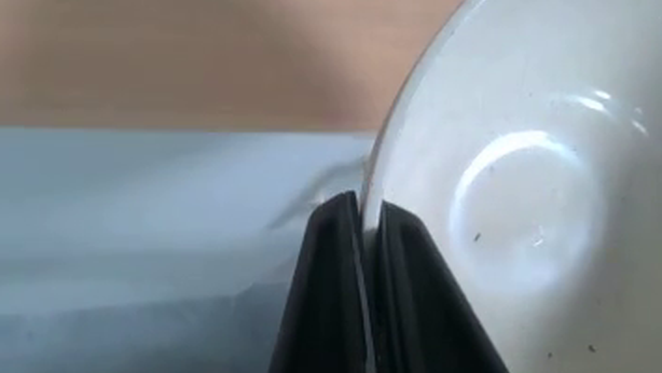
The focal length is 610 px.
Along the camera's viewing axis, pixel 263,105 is 22.6 cm out.
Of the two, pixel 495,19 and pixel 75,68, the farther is pixel 75,68.
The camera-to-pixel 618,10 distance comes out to 14.6 cm.
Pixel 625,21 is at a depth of 15.0 cm.
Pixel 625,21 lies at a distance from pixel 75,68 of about 16.3 cm.
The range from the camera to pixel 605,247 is 17.6 cm.
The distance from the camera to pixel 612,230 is 17.6 cm.
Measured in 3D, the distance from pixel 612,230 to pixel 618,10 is 6.3 cm.
